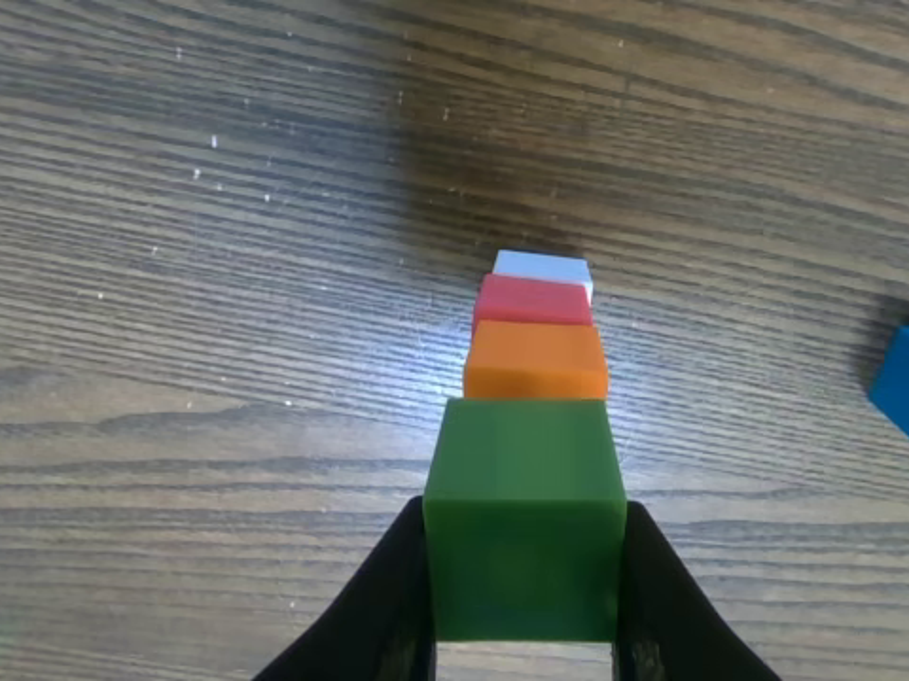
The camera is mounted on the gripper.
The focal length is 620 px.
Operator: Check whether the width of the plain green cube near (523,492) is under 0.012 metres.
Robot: no
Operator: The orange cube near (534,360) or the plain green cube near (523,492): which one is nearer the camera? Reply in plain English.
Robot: The plain green cube is closer to the camera.
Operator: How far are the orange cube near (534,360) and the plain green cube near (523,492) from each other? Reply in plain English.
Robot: Best guess: 0.037 metres.
